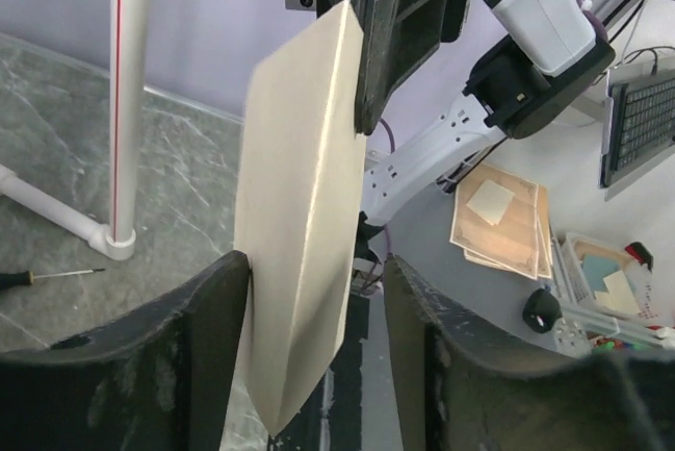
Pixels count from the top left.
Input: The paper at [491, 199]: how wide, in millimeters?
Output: about 71 millimeters
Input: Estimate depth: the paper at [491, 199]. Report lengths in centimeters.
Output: about 93.5 centimeters
